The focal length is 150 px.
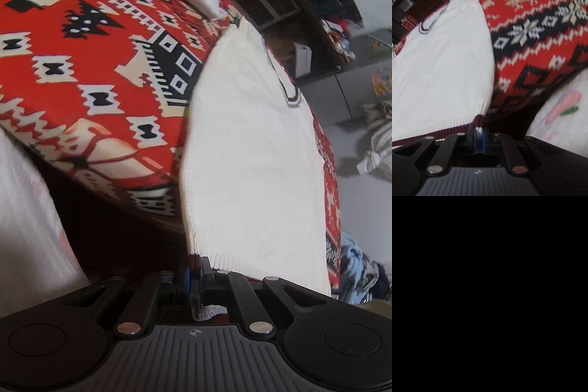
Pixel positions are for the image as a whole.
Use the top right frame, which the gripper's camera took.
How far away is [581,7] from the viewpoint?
17.3 centimetres

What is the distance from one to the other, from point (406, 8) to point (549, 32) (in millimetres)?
2062

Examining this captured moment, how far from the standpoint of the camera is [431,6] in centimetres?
144.3

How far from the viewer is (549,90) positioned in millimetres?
213

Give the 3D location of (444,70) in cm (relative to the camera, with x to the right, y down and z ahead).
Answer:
(-8.7, -5.3, 26.4)

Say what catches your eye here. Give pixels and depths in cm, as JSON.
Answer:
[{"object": "white fleece-clad leg", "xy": [586, 112], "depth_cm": 12.3}]

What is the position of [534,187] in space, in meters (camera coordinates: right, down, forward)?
(0.017, 0.034, 0.045)

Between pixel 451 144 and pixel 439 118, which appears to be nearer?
pixel 451 144

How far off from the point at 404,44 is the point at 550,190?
70.5cm

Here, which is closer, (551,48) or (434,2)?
(551,48)

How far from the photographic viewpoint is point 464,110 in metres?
0.206

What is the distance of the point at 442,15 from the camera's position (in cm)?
44.7

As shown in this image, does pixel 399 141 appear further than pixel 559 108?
Yes

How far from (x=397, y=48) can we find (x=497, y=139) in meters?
0.788

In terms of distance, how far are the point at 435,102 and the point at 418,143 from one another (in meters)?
0.171

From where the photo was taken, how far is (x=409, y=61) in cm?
41.3

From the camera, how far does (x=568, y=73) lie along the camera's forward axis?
18.1cm

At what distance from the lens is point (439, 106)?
228mm
